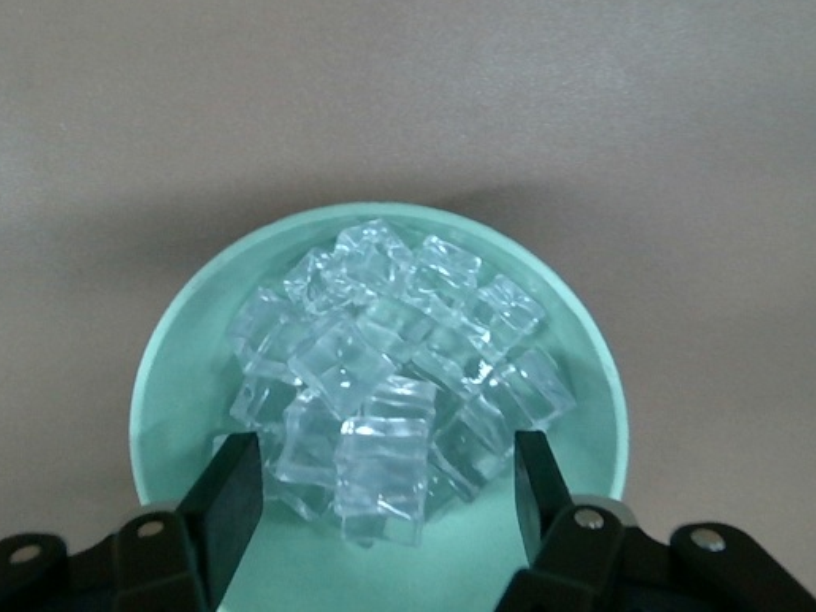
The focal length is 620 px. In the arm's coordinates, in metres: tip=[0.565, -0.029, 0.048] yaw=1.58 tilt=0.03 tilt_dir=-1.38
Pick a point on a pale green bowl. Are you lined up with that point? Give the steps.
Pale green bowl: at (298, 565)
Spot straight below the gripper: (393, 417)
Error right in the picture: about -0.029 m
Error up in the picture: about -0.047 m
Picture right, in the arm's axes = (cos(yaw), sin(yaw)) = (cos(1.58), sin(1.58)) = (-0.009, 1.000)
Picture up, in the arm's axes = (-sin(yaw), cos(yaw)) = (-1.000, -0.009)
Move = error right * picture right + error up * picture up = -0.029 * (-0.009, 1.000) + (-0.047) * (-1.000, -0.009) = (0.047, -0.029) m
New position = tip + move = (0.565, -0.029) + (0.047, -0.029) = (0.612, -0.058) m
Length of the move = sqrt(0.047^2 + (-0.029)^2) = 0.055 m
Lined up (within 0.02 m)? 0.055 >= 0.02, so no
